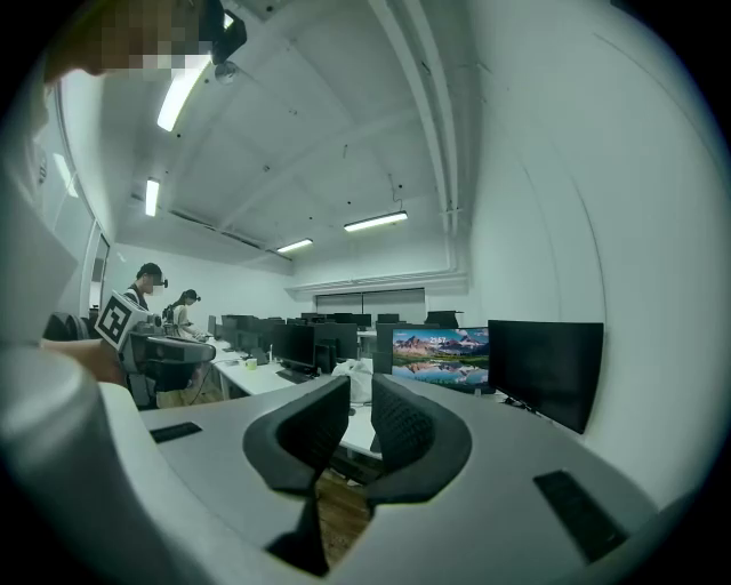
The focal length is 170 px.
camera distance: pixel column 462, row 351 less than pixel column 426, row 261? yes
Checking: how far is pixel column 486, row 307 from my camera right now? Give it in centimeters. ~225 cm
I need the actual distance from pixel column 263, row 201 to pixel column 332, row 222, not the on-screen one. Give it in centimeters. ~160 cm
